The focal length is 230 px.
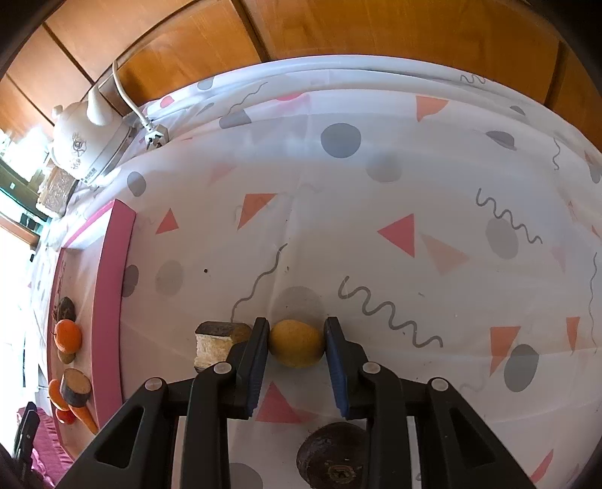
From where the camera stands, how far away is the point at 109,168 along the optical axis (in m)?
0.289

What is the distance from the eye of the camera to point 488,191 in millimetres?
117

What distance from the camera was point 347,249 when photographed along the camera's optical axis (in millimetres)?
134

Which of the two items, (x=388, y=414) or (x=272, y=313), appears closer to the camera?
(x=388, y=414)

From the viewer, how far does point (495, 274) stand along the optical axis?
0.103 m

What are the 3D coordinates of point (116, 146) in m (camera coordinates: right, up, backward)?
(-0.323, 0.209, -0.283)

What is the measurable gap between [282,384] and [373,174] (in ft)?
0.476

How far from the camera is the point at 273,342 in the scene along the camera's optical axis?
10.9cm

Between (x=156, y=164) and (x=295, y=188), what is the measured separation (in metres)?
0.155

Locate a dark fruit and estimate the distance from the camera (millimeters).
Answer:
(332, 454), 78 millimeters

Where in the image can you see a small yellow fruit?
(296, 343)

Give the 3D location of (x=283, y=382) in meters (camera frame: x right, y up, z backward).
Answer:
(-0.007, -0.065, -0.115)

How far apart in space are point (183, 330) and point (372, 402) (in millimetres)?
129

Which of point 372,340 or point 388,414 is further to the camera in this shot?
point 372,340

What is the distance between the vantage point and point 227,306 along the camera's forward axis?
0.140m

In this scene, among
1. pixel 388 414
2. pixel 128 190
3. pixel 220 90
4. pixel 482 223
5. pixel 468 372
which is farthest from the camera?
pixel 220 90

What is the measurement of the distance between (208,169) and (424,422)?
0.227 meters

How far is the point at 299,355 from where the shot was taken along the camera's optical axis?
105 mm

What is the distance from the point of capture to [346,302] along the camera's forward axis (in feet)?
0.406
